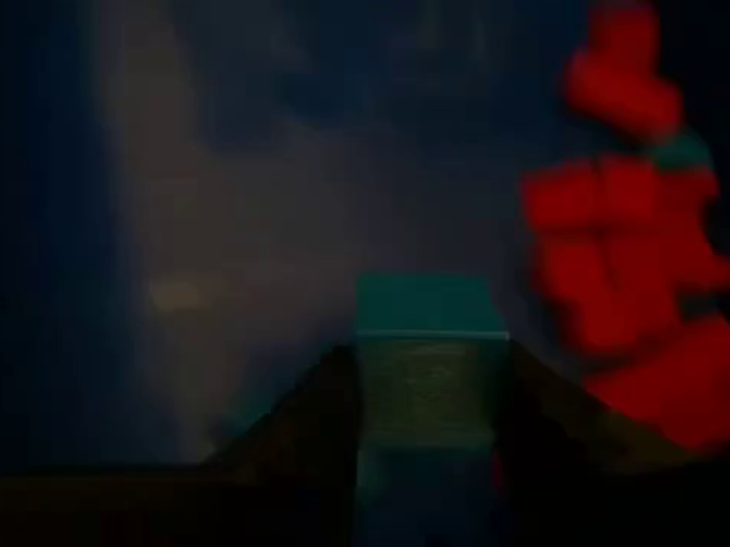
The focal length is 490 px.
For the point at (x=193, y=257) and the point at (x=368, y=374), which is farther from the camera?

point at (x=193, y=257)

How far into the scene is the point at (x=85, y=139), counting from the camera? I need it in m. Number only.

0.280

how far is the point at (x=142, y=455) from the point at (x=368, y=374) in real life
I need it in m. Number only.

0.216

